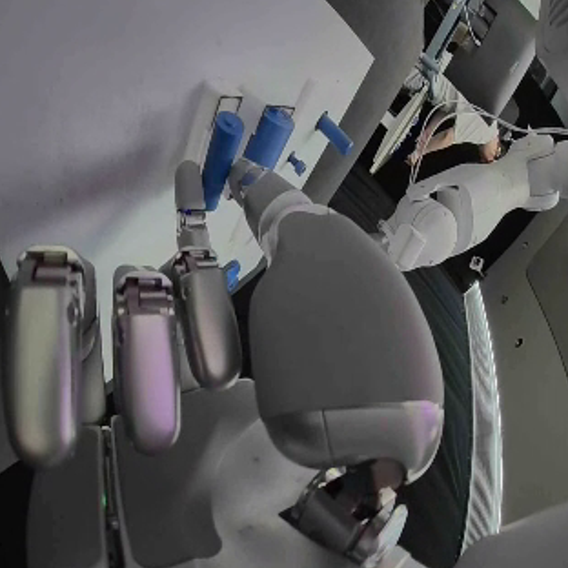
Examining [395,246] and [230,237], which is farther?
[395,246]

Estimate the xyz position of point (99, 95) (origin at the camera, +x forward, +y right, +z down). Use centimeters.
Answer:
(6.6, -7.2, -5.9)

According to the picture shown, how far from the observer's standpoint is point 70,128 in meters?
0.063

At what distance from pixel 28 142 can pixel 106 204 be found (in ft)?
0.182

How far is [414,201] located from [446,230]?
0.238 ft

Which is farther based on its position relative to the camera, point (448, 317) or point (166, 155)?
point (448, 317)

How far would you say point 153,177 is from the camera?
12.3 cm

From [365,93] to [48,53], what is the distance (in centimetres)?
42.4

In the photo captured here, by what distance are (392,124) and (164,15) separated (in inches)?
67.68

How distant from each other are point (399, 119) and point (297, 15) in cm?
172.3

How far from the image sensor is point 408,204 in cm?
39.7

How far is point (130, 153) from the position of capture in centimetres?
9.9

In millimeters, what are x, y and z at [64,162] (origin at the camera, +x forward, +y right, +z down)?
(70, -92, -39)

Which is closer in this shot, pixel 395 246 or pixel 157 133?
pixel 157 133

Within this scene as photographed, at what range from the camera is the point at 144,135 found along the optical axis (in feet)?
0.324

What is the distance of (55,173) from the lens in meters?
0.069

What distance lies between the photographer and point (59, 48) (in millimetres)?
41

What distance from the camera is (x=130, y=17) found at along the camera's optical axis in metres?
0.055

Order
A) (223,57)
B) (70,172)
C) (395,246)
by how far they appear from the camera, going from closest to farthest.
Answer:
1. (70,172)
2. (223,57)
3. (395,246)

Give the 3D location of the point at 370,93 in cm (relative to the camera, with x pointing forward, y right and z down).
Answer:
(37.2, 16.5, -26.0)

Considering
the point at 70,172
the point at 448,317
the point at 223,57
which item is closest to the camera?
the point at 70,172

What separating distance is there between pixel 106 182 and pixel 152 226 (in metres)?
0.056

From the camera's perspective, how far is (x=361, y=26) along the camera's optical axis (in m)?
0.198
